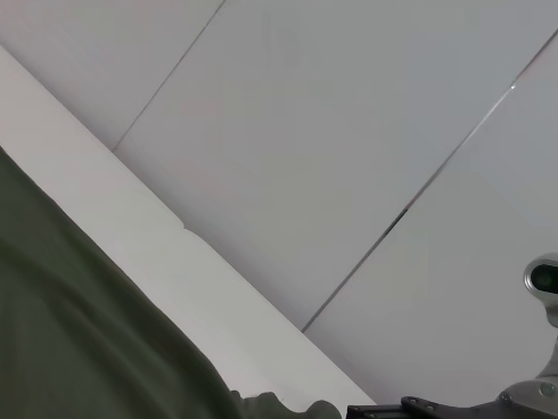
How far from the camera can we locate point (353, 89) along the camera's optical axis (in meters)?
0.930

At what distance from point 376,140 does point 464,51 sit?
154 mm

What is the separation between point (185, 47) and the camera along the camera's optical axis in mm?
1009

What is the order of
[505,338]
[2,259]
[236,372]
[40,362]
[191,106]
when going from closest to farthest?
[40,362], [2,259], [236,372], [505,338], [191,106]

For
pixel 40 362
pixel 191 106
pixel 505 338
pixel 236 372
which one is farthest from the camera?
pixel 191 106

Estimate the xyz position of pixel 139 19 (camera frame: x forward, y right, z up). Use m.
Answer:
(1.033, -0.208, 0.283)

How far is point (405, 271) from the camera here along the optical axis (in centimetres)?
88.3

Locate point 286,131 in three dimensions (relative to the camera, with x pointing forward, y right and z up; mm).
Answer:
(953, 10, 107)

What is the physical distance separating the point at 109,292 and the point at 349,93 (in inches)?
19.78

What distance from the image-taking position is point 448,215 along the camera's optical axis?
876 millimetres

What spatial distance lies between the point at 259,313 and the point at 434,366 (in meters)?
0.229

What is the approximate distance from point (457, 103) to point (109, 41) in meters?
0.518

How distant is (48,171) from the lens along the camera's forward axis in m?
0.715

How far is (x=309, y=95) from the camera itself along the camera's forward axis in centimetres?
94.8

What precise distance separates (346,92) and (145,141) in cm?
30.4

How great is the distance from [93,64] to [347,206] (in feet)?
1.479

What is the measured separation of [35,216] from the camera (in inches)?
22.53

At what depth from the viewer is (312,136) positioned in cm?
94.1

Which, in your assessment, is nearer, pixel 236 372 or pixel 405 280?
pixel 236 372

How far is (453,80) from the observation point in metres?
0.892

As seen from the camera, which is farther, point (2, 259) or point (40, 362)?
point (2, 259)

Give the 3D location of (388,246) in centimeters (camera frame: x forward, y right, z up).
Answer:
(89.3, 14.0, -4.7)
